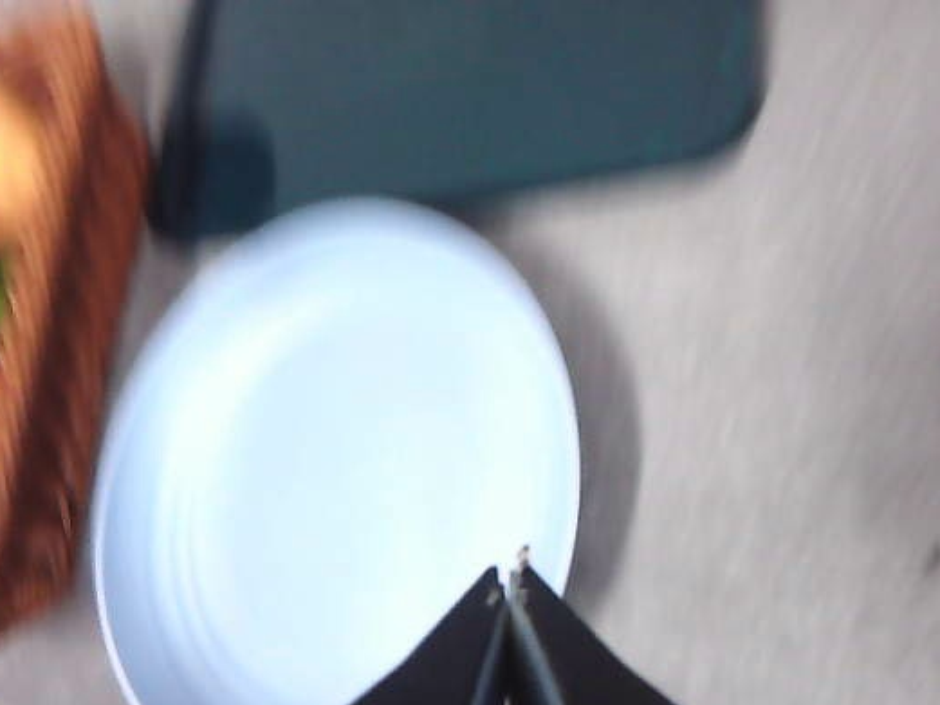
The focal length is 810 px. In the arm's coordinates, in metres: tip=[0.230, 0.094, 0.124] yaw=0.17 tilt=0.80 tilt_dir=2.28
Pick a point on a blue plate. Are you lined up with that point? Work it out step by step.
Blue plate: pixel (332, 469)
Spot straight below the gripper: (709, 652)
Offset right in the image ≈ -0.133 m
Offset up in the image ≈ 0.065 m
Image right, in the arm's axes = (cos(yaw), sin(yaw)) = (cos(0.17), sin(0.17)) = (0.986, 0.169)
Image up, in the arm's axes = (-sin(yaw), cos(yaw)) = (-0.169, 0.986)
Move = offset right * image right + offset up * image up = -0.133 * (0.986, 0.169) + 0.065 * (-0.169, 0.986) = (-0.142, 0.042) m
Target = tip + move = (0.230, 0.094) + (-0.142, 0.042) = (0.088, 0.136) m
Length of the move = sqrt((-0.142)^2 + 0.042^2) = 0.148 m
Lined up (within 0.02 m)? 0.148 >= 0.02, so no
